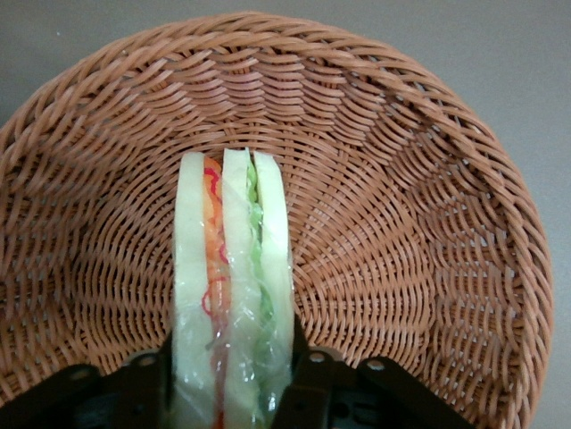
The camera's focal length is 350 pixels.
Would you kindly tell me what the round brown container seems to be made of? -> Woven wicker or a wicker-like material.
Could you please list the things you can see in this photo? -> I can see a wrapped sandwich, a round basket, black gripper fingers and a plain grey surface.
What's nearer the camera in this picture, the spot at pixel (417, 195) or the spot at pixel (412, 63)? Tell me briefly. -> The spot at pixel (412, 63), by the look of it.
Please report the distance between the lens and the sandwich at (233, 286). Roughly is fine. Tell me briefly. -> Looks like 5 in.
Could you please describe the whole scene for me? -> A black gripper is at the bottom of the view, with a sandwich in clear wrapping between its fingers. The sandwich has white bread with orange-red and green fillings. Behind it is a round, brown woven basket on a plain grey surface.
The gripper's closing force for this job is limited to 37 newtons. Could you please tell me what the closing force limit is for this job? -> The closing force limit is 37 newtons.
